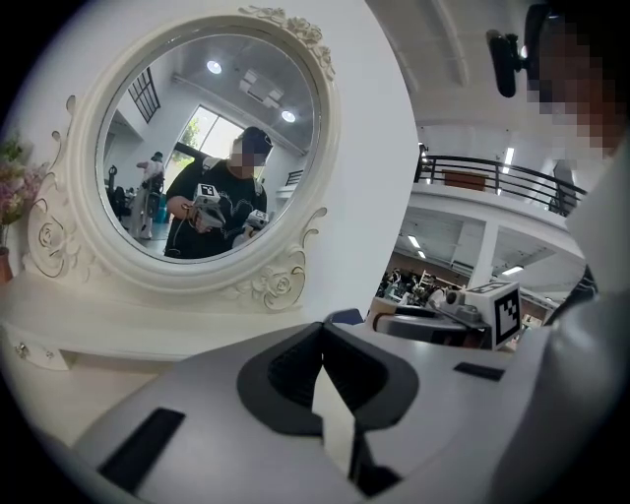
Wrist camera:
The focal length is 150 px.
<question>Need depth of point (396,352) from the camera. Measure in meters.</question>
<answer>In camera coordinates, point (396,352) has a depth of 0.061 meters.</answer>
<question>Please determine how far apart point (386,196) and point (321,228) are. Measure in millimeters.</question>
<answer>The Euclidean distance from point (386,196) to point (321,228) measures 450 millimeters.</answer>
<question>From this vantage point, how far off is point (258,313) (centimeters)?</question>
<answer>The estimated depth of point (258,313) from the camera is 35.4 centimeters.</answer>
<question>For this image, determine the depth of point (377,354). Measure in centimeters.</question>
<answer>The z-distance from the camera to point (377,354) is 6.2 centimeters.</answer>
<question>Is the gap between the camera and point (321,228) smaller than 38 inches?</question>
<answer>Yes.</answer>
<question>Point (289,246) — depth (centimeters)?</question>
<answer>Seen from the camera, point (289,246) lies at a depth of 35.4 centimeters.</answer>
